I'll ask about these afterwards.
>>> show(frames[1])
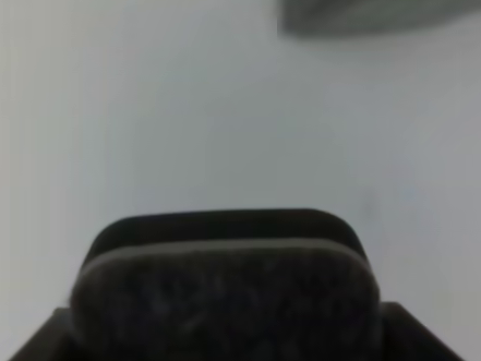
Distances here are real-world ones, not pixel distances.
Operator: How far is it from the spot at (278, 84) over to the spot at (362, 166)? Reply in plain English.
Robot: The direct distance between the spot at (278, 84) and the spot at (362, 166) works out to 1.8 in.
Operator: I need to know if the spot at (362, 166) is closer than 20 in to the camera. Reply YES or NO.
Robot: YES.
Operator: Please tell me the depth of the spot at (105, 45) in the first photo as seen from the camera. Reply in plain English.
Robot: The scene depth at the spot at (105, 45) in the first photo is 9.3 in.
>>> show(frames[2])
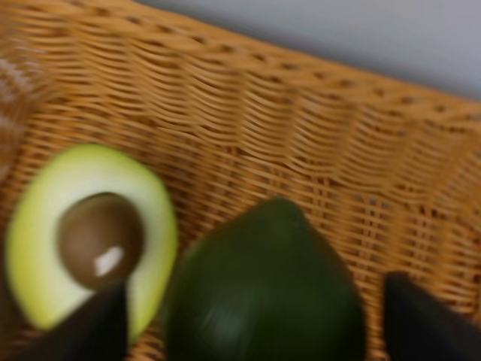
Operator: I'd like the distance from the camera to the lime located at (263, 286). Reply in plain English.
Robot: The lime located at (263, 286) is at a depth of 3.8 in.
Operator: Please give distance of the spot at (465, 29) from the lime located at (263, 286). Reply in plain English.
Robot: A straight line from the spot at (465, 29) to the lime located at (263, 286) would be 6.2 in long.
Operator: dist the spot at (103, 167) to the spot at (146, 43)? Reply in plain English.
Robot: Taking depth into account, the spot at (103, 167) and the spot at (146, 43) are 2.3 in apart.
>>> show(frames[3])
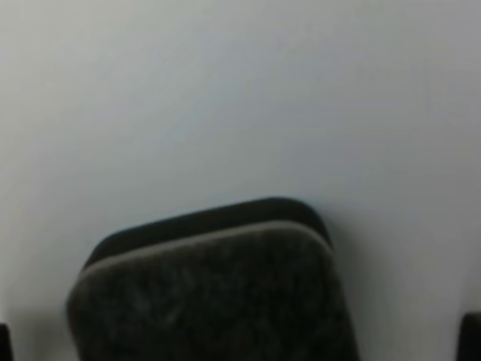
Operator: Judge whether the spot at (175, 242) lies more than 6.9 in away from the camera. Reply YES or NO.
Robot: NO.
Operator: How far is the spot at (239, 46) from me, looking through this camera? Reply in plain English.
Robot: Looking through the camera, the spot at (239, 46) is about 4.0 in away.
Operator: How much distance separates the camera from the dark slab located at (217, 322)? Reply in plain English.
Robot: The range from the camera to the dark slab located at (217, 322) is 3.9 in.
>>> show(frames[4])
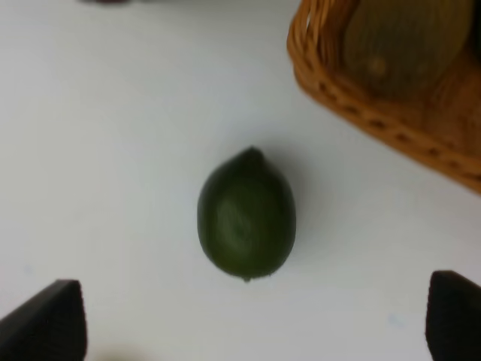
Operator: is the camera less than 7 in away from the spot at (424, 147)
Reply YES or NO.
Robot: NO.
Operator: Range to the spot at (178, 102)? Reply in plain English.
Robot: The depth of the spot at (178, 102) is 11.5 in.
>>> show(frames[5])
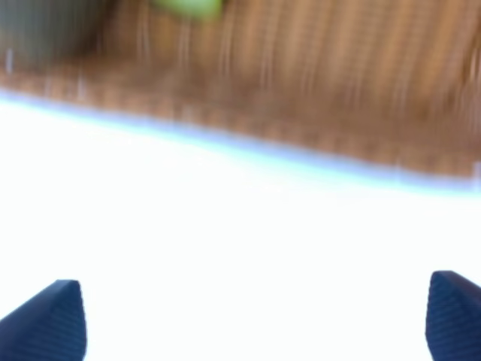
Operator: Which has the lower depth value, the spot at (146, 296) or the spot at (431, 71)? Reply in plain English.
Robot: In the comparison between the spot at (146, 296) and the spot at (431, 71), the closer to the camera is the spot at (431, 71).
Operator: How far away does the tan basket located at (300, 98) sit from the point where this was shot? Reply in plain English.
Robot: The tan basket located at (300, 98) is at a depth of 10.0 in.
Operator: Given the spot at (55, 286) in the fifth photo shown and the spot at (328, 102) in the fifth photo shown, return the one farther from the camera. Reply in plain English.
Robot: Of the spot at (55, 286) in the fifth photo shown and the spot at (328, 102) in the fifth photo shown, the one farther from the camera is the spot at (328, 102) in the fifth photo shown.
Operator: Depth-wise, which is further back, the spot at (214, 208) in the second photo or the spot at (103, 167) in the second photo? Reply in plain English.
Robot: Between the spot at (214, 208) in the second photo and the spot at (103, 167) in the second photo, the greater distance from the camera belongs to the spot at (214, 208) in the second photo.
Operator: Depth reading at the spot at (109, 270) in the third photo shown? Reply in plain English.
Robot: The range from the camera to the spot at (109, 270) in the third photo shown is 3.9 in.
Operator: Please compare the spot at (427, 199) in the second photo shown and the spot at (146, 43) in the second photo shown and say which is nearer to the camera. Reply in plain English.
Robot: Between the spot at (427, 199) in the second photo shown and the spot at (146, 43) in the second photo shown, the one that comes first in depth is the spot at (146, 43) in the second photo shown.
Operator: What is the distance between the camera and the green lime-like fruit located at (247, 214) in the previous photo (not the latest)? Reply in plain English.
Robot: In camera coordinates, the green lime-like fruit located at (247, 214) in the previous photo (not the latest) has a depth of 8.8 in.
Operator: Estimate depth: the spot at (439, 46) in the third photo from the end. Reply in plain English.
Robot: The spot at (439, 46) in the third photo from the end sits 4.0 in from the camera.
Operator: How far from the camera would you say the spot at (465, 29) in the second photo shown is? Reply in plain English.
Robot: Looking through the camera, the spot at (465, 29) in the second photo shown is about 7.6 in away.
